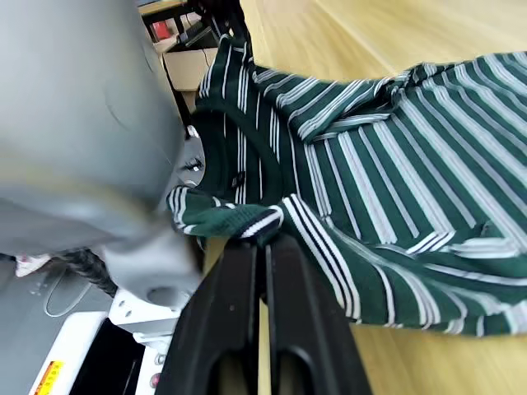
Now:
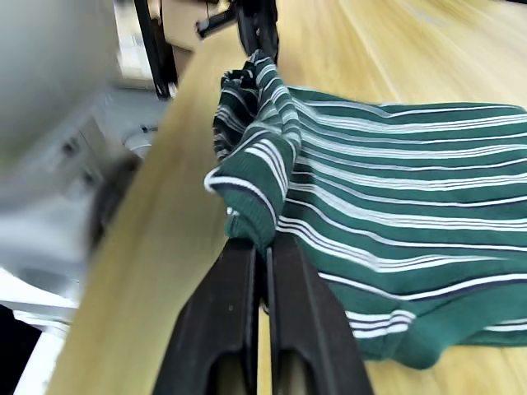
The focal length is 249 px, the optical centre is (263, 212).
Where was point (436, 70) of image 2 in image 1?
[428, 38]
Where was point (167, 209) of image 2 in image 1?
hidden
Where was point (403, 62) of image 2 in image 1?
[396, 41]
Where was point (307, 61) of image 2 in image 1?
[309, 70]
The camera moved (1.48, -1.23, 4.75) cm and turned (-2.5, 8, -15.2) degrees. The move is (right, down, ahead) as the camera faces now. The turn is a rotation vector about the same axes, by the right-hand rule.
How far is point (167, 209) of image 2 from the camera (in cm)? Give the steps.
Same point in image 1: hidden, so can't triangulate
Depth ≈ 17.3 cm
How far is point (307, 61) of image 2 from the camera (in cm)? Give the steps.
Same point in image 1: (309, 70)
Lens distortion: small
Corrected for the turn = (309, 70) rotated by (2.5, -8, 15.2) degrees = (312, 72)
Disparity in y = 72 - 61 = 11 px
Pixels from centre = 72 - 212 = -140 px
Depth = (focal length · move down - pixels from centre · move ahead) / disparity = (249 · (-1.23) - (-140) · 4.75) / 11 = (-306.27 - (-665)) / 11 = 358.73 / 11 = 32.6 cm
